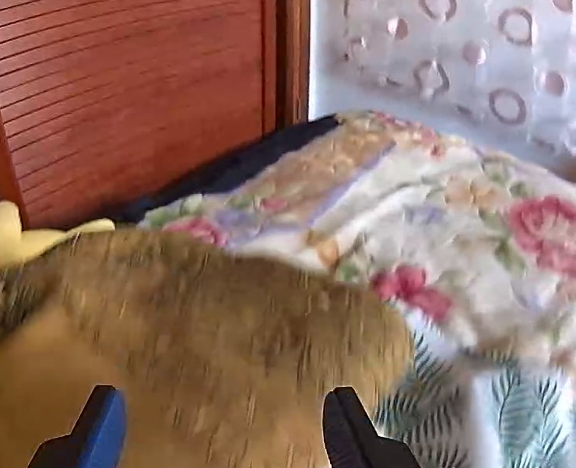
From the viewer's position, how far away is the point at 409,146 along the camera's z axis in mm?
1105

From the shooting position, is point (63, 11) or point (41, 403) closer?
point (41, 403)

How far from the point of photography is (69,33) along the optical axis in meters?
0.682

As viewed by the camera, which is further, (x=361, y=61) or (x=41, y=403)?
(x=361, y=61)

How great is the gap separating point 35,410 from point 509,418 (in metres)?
0.495

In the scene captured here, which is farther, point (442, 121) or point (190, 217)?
point (442, 121)

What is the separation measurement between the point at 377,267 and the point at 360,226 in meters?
0.108

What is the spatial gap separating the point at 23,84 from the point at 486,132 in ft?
5.227

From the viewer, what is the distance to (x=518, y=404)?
0.499 metres

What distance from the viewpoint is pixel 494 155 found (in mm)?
1155

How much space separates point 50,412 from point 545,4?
5.854 ft

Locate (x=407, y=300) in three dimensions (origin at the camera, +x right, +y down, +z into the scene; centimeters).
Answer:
(18.0, 9.7, 70.7)

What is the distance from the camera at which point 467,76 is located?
1682 mm

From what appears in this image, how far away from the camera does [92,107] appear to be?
77.3 cm

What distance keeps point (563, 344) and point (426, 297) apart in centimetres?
23.3

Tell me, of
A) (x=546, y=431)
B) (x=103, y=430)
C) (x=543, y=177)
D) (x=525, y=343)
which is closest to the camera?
(x=103, y=430)

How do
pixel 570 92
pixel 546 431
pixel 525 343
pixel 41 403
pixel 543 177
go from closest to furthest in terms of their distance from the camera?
pixel 41 403
pixel 546 431
pixel 525 343
pixel 543 177
pixel 570 92

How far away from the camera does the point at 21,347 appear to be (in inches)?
8.01

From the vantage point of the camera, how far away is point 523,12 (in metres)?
1.431

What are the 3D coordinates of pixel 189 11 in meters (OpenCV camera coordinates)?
(-0.179, -0.440, 0.867)

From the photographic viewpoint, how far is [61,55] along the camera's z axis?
0.687 m

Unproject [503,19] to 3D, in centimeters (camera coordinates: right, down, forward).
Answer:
(78.5, -76.8, 149.4)

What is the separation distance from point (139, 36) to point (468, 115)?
53.21 inches
